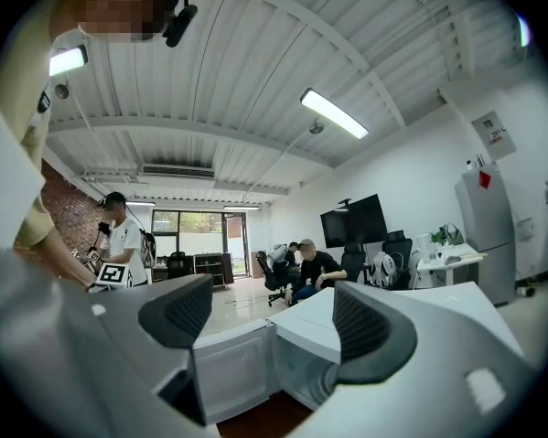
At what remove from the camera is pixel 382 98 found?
4.766 ft

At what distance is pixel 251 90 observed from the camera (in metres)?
1.504

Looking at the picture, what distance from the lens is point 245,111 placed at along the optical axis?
184.4 centimetres

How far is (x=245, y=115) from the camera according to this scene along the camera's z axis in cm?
192.6

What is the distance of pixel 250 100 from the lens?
5.446 feet

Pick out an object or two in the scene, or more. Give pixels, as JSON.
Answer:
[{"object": "microwave", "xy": [348, 331]}]

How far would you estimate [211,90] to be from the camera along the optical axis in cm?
138.7

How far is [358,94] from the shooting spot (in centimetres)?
148.3

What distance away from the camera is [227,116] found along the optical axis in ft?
6.207
